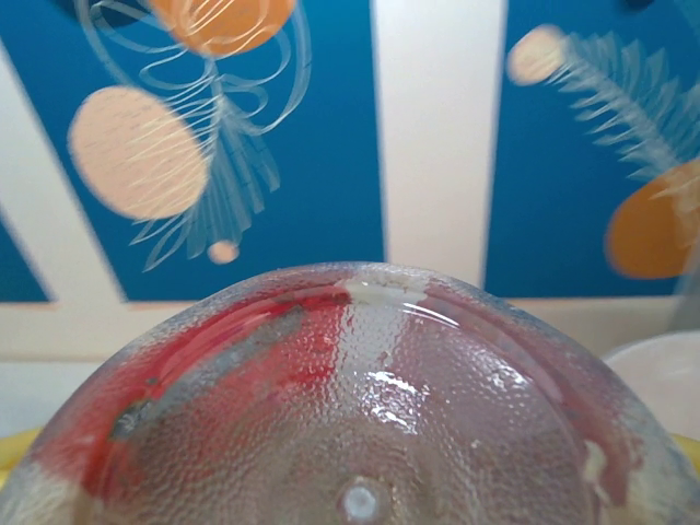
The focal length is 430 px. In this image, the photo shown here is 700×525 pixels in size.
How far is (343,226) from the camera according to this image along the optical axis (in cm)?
55.5

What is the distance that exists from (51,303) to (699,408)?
2.694ft

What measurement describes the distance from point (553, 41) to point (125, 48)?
0.44m

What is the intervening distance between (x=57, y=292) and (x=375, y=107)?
22.64 inches

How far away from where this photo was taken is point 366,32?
0.43m

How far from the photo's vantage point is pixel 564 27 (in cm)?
40.7

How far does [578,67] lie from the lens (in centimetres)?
42.3

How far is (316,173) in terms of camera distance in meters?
0.52

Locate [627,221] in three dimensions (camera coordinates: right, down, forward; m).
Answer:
(0.334, -0.049, 0.508)

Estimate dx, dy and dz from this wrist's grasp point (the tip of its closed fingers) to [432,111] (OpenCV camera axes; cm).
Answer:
(9.0, -19.7, 36.9)

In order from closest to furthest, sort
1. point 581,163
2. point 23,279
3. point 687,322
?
point 581,163, point 687,322, point 23,279

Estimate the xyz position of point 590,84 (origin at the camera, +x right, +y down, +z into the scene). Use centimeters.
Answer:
(24.5, -18.0, 43.1)

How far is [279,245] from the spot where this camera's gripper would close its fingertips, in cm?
49.9

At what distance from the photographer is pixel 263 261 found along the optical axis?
0.60m

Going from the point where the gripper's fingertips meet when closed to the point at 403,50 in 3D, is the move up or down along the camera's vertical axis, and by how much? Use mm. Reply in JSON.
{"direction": "up", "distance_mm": 248}

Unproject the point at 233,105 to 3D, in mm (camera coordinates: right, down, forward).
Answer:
(-129, -177, 482)

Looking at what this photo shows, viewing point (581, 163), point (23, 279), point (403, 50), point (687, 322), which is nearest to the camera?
point (403, 50)

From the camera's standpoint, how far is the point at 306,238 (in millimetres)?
571

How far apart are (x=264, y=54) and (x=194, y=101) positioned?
10.0 centimetres

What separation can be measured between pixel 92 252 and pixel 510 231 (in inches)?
22.88

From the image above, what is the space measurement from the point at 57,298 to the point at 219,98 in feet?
1.48

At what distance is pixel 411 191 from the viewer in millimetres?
517

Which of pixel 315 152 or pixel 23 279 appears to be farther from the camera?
pixel 23 279

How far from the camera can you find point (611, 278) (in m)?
0.56

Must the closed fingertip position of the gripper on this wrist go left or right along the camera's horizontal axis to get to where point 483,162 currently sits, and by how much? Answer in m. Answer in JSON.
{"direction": "right", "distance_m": 0.153}

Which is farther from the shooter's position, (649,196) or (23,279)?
(23,279)

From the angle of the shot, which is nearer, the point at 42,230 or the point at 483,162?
the point at 483,162
